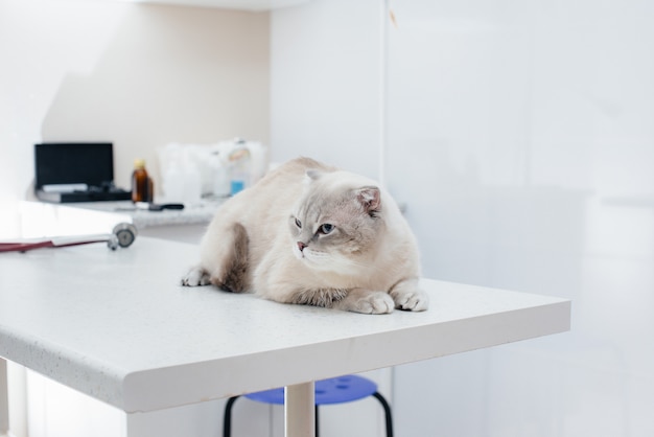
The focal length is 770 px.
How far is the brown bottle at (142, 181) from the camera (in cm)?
294.7
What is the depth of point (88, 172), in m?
3.06
